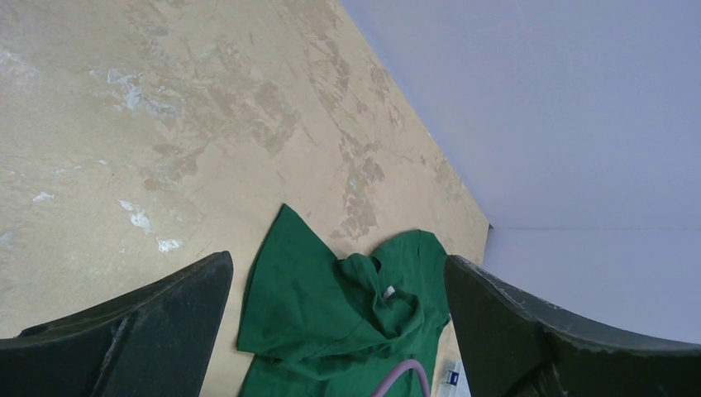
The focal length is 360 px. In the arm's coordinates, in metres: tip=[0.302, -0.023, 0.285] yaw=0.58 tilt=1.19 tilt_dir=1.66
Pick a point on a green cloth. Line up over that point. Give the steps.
Green cloth: at (329, 335)
Going straight down, the gripper lands at: (115, 248)
Offset right in the image ≈ 0.213 m
Offset up in the image ≈ -0.102 m
Image right, in the arm's axes = (cos(yaw), sin(yaw)) = (cos(0.58), sin(0.58)) = (0.836, 0.548)
Image up, in the arm's axes = (-sin(yaw), cos(yaw)) = (-0.548, 0.836)
Move = offset right · image right + offset up · image up = 0.213 · (0.836, 0.548) + (-0.102) · (-0.548, 0.836) = (0.234, 0.031) m
Target = tip + move = (0.302, -0.023) + (0.234, 0.031) = (0.536, 0.008) m
Length of the move = √(0.234² + 0.031²) = 0.236 m
Lined up before moving (within 0.02 m)? 0.236 ≥ 0.02, so no
